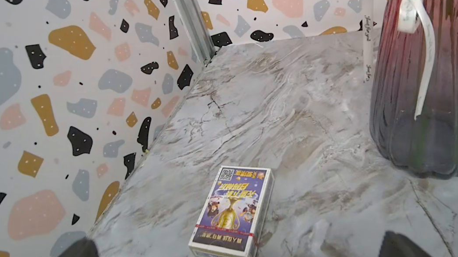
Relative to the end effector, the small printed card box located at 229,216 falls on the left.
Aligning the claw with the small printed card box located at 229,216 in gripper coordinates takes 0.01m to the left and 0.14m down.
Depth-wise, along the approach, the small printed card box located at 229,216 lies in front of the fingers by 0.13m.
